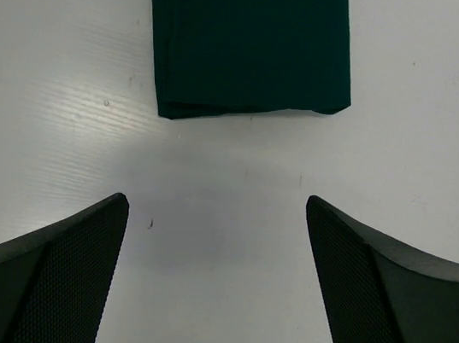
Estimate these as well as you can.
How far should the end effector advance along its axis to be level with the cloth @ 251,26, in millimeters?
194 millimeters forward.
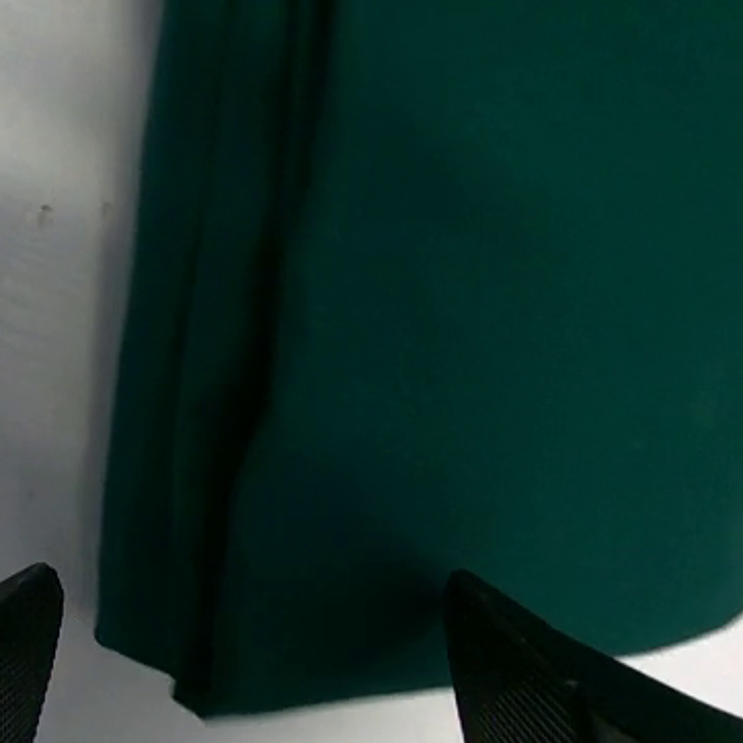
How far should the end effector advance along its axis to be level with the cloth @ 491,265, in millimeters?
42 millimeters forward.
